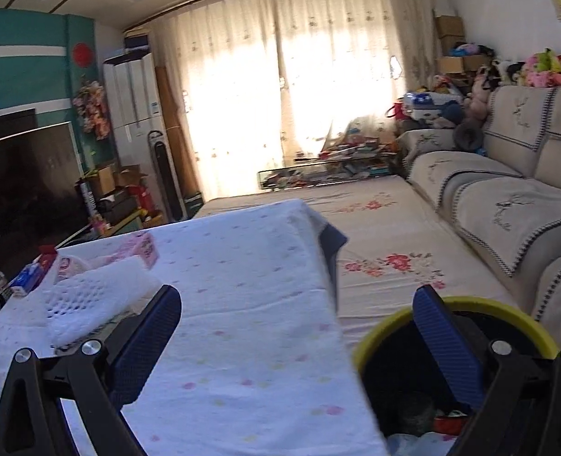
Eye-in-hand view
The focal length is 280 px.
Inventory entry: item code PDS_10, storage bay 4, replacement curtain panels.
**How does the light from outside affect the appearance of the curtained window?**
The daylight behind the curtains makes the window area appear very bright.

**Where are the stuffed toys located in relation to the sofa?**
On top of its backrest

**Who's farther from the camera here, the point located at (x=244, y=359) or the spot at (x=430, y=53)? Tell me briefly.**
The spot at (x=430, y=53) lies farther out.

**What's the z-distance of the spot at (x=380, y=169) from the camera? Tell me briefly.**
Close to 2.36 meters.

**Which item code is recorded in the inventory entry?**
The recorded item code is PDS_10.

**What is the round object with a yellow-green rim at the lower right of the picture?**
It is an open bin with a dark interior.

